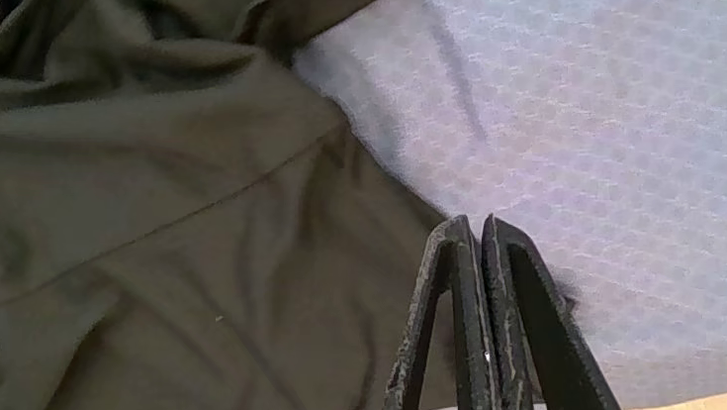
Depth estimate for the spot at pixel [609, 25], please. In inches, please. 8.7in
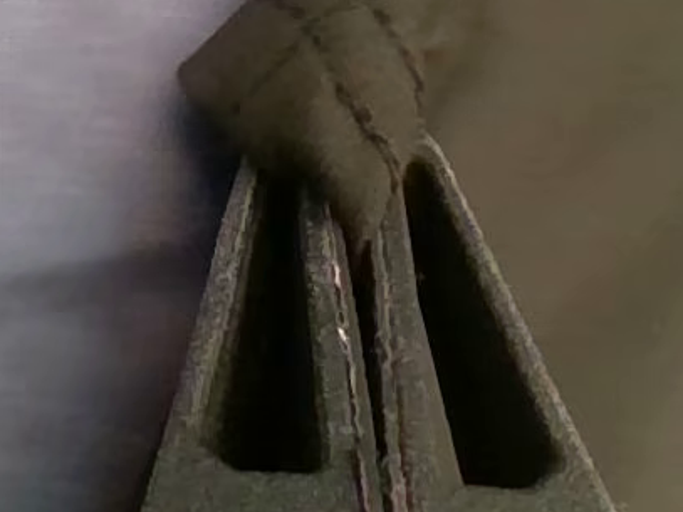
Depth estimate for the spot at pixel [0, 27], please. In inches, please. 4.1in
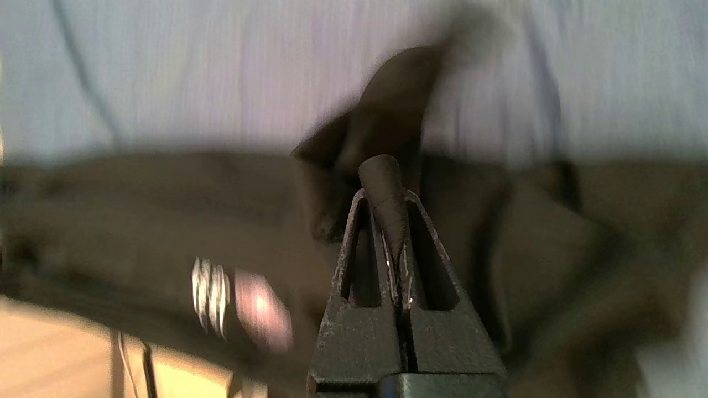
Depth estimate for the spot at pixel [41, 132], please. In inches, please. 15.1in
